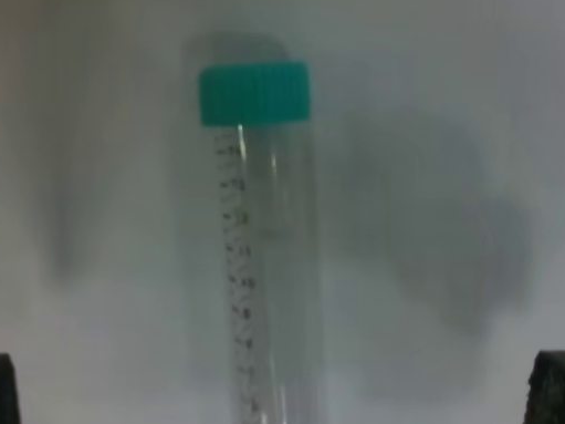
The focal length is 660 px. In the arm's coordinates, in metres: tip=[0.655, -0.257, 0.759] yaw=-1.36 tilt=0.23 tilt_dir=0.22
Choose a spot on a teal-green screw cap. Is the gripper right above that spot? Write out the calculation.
Teal-green screw cap: pixel (255, 94)
Spot straight below the gripper: (266, 328)
Gap right in the picture ≈ -0.002 m
Gap up in the picture ≈ 0.056 m
Picture right, in the arm's axes = (cos(yaw), sin(yaw)) = (cos(-1.36), sin(-1.36)) = (0.209, -0.978)
Picture up, in the arm's axes = (-sin(yaw), cos(yaw)) = (0.978, 0.209)
Move = gap right × picture right + gap up × picture up = -0.002 × (0.209, -0.978) + 0.056 × (0.978, 0.209) = (0.054, 0.014) m
Target = tip + move = (0.655, -0.257) + (0.054, 0.014) = (0.709, -0.243) m
Distance to move = √(0.054² + 0.014²) = 0.056 m
Lined up (within 0.02 m)? 0.056 ≥ 0.02, so no
